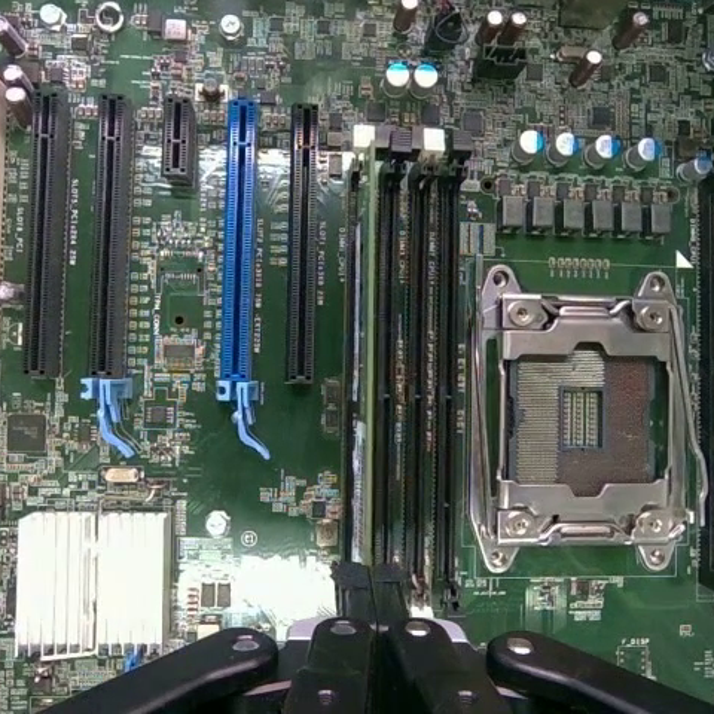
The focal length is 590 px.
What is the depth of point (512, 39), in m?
0.198
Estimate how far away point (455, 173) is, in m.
0.190
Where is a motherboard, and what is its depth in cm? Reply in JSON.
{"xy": [259, 293], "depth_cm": 19.5}
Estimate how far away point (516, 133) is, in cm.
20.4
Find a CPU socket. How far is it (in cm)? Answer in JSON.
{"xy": [583, 438], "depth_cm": 19.9}
